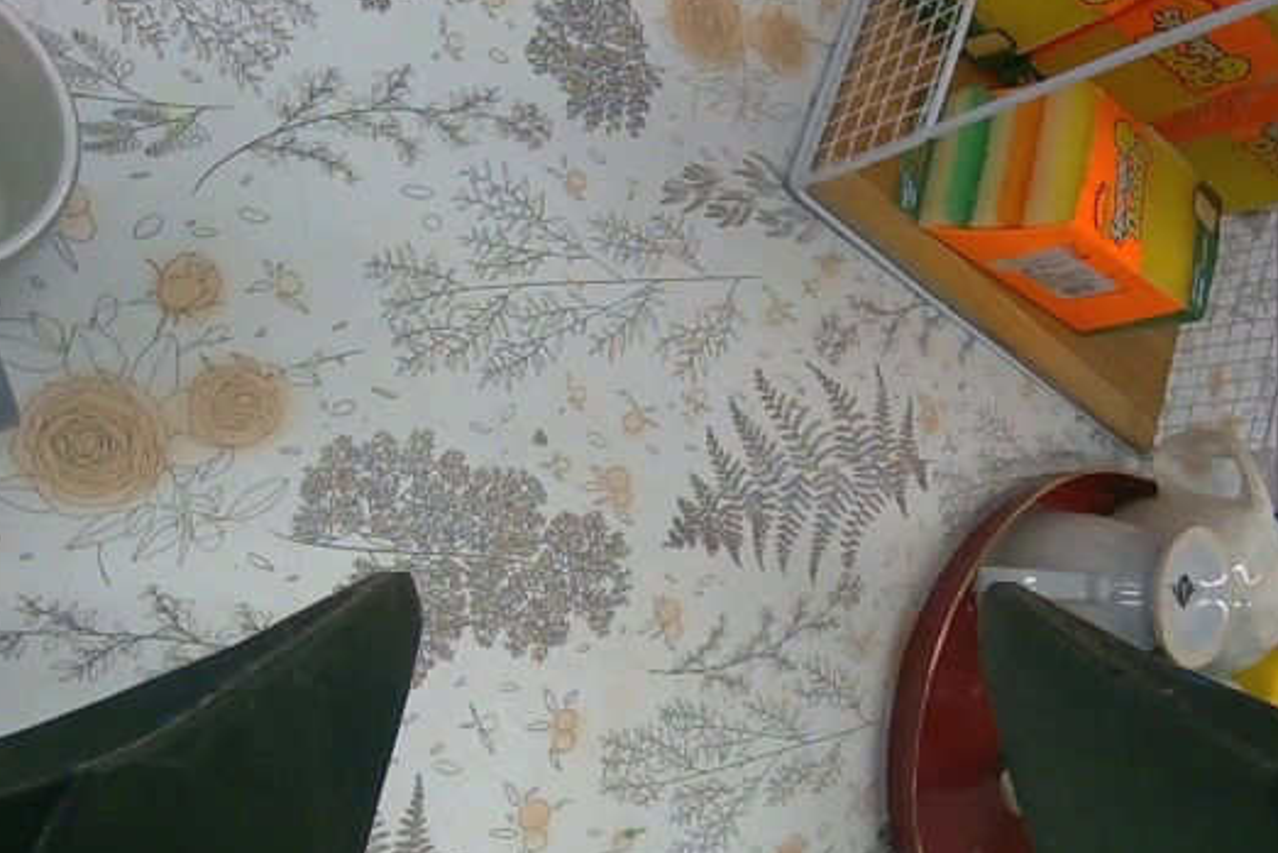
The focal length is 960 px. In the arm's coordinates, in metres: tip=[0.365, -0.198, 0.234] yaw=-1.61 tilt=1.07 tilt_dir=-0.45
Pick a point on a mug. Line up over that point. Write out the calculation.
Mug: pixel (8, 120)
Where the gripper would land: (325, 563)
Error right in the image ≈ -0.091 m
Error up in the image ≈ 0.110 m
Image right, in the arm's axes = (cos(yaw), sin(yaw)) = (cos(-1.61), sin(-1.61)) = (-0.039, -0.999)
Image up, in the arm's axes = (-sin(yaw), cos(yaw)) = (0.999, -0.039)
Move = error right × image right + error up × image up = -0.091 × (-0.039, -0.999) + 0.110 × (0.999, -0.039) = (0.113, 0.087) m
Target = tip + move = (0.365, -0.198) + (0.113, 0.087) = (0.478, -0.111) m
Length of the move = √(0.113² + 0.087²) = 0.143 m
Lined up already (within 0.02 m)? 0.143 ≥ 0.02, so no
